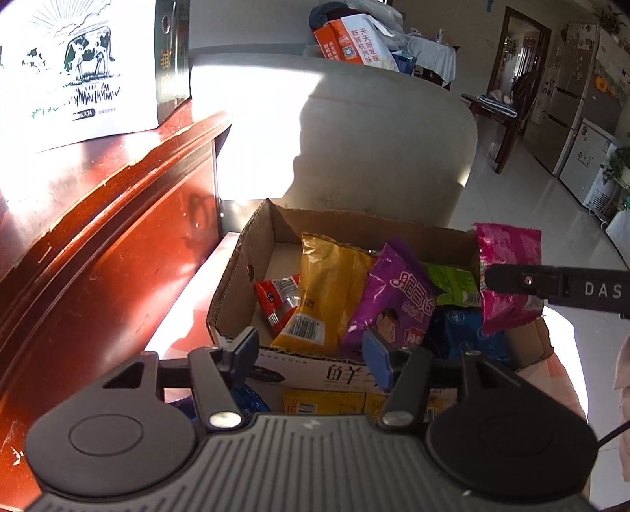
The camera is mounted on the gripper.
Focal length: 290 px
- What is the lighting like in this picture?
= Bright sunlight with strong shadows and some overexposed spots.
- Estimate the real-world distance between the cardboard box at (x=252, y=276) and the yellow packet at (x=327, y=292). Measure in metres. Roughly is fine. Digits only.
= 0.09
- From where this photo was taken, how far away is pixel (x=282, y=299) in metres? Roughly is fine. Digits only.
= 0.27
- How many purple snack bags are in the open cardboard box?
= There is one purple bag in the box.
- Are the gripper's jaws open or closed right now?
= The gripper is open, with a gap between its two jaws.
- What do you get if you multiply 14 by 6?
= Multiplying 14 by 6 gives 84.
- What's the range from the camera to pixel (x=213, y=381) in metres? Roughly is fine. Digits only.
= 0.08
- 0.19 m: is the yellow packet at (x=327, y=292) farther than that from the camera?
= Yep.
